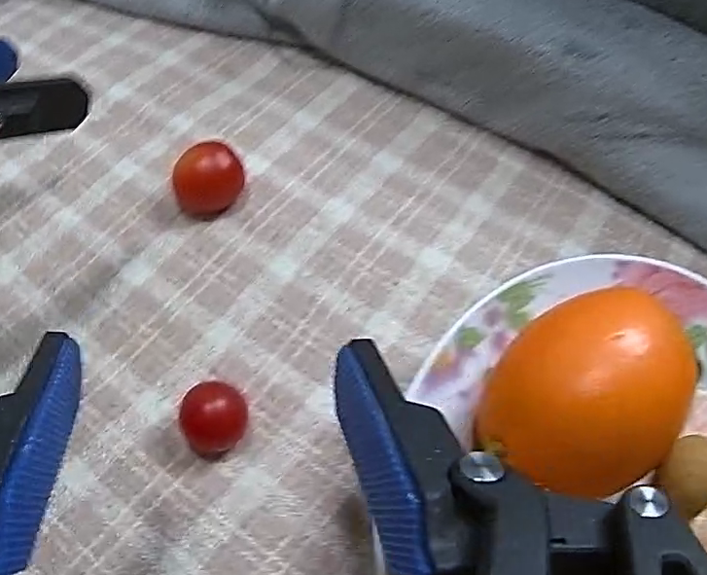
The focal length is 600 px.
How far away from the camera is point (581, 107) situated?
10.20 inches

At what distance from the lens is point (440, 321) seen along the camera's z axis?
0.240m

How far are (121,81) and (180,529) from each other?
0.246 meters

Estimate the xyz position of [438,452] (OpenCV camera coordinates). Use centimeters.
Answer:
(1.4, 2.6, 9.3)

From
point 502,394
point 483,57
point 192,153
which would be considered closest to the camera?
point 502,394

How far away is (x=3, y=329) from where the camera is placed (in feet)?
0.719

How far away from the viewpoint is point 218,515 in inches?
7.53

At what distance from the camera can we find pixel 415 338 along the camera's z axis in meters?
0.236

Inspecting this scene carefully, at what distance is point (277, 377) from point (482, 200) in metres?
0.125

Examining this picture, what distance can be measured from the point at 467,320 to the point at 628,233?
0.121 meters

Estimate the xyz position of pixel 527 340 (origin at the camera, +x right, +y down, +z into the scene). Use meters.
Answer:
(0.054, 0.017, 0.179)

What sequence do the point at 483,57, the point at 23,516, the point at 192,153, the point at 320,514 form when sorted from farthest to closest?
the point at 483,57, the point at 192,153, the point at 320,514, the point at 23,516

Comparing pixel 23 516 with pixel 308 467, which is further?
pixel 308 467

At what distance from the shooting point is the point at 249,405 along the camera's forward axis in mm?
216

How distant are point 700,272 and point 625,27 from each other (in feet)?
0.390

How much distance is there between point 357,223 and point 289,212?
0.031 m

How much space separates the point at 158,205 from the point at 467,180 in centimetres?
14.6

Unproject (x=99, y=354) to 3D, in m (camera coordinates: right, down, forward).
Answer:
(-0.098, 0.028, 0.220)

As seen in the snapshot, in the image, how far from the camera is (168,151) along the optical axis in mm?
281

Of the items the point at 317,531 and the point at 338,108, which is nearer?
the point at 317,531

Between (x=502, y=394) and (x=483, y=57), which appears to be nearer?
(x=502, y=394)

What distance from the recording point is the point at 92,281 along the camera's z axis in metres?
0.239

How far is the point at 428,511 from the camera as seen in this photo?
0.265 ft
